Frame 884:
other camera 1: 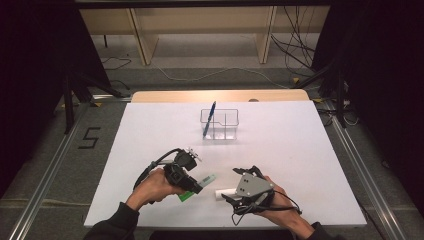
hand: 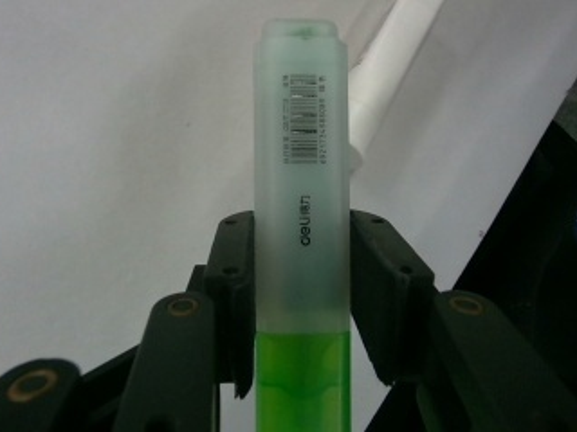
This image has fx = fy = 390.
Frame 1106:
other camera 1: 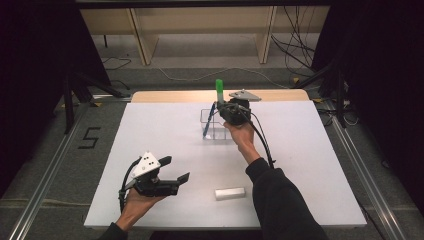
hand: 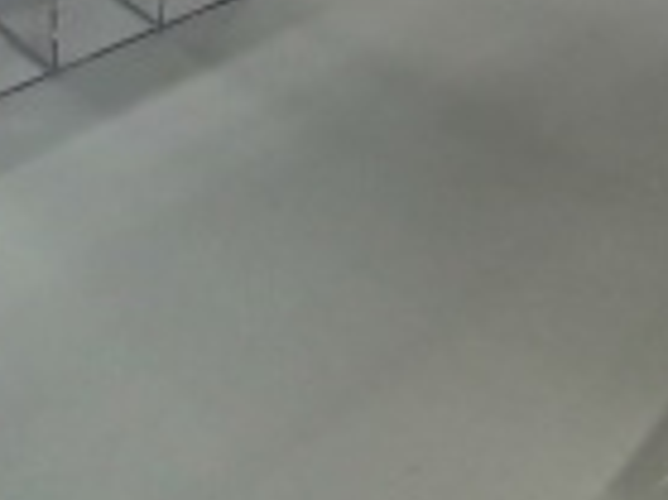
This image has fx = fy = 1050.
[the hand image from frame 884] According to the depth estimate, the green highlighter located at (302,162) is 8.5 centimetres from the camera.
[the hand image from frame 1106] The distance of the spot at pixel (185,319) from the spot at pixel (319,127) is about 8.7 centimetres.
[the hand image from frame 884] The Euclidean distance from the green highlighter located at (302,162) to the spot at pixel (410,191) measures 11.7 centimetres.
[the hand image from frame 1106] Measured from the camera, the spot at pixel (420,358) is 25.5 centimetres away.
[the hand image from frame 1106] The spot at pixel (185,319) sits 25.1 centimetres from the camera.
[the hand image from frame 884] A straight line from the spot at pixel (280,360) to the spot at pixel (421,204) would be 13.0 centimetres long.
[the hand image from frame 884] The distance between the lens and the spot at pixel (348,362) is 8.8 centimetres.
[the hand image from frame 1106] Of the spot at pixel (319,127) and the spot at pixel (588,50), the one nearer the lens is the spot at pixel (319,127).
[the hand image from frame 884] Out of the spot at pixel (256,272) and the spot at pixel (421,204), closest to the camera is the spot at pixel (256,272).
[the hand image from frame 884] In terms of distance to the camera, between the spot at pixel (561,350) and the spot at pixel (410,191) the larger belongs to the spot at pixel (561,350).
